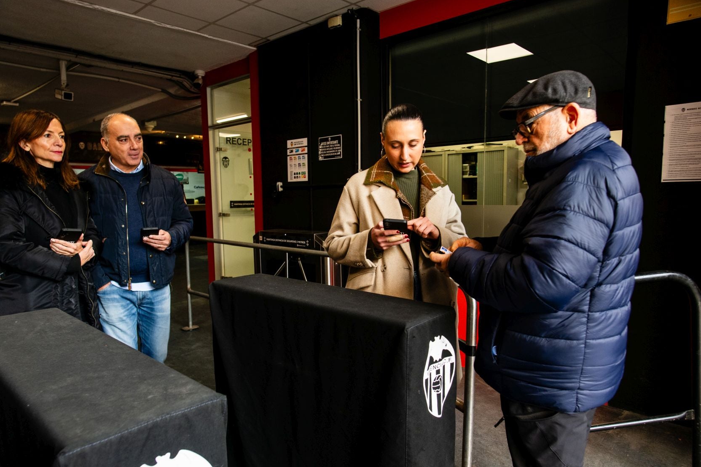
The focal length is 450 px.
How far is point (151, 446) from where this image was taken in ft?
1.81

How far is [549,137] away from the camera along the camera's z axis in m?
1.16

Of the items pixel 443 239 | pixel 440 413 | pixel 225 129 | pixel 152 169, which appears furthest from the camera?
pixel 225 129

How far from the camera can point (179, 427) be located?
575mm

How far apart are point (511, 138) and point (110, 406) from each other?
3413 mm

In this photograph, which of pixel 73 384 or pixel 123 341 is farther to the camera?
pixel 123 341

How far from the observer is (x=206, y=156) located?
583 cm

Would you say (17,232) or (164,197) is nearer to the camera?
(17,232)

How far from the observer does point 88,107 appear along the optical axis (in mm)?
8201

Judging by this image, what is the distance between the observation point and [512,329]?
3.68ft

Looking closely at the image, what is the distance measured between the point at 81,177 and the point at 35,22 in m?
3.21

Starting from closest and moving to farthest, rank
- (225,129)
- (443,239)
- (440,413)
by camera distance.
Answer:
(440,413)
(443,239)
(225,129)

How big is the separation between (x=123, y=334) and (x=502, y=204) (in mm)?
2685

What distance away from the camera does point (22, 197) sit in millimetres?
1696

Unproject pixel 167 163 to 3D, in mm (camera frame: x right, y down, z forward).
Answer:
(-5316, -2038, 12891)

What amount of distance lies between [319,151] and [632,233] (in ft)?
11.4

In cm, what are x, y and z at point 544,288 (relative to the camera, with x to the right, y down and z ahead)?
(44, 12, 100)

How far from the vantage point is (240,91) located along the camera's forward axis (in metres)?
5.92

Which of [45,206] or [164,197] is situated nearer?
[45,206]

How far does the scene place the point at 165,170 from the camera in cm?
214

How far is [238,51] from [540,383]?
15.9 feet

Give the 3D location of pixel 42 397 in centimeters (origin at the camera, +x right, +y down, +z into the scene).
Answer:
(-42, 23, 60)

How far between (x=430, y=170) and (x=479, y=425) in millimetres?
1499
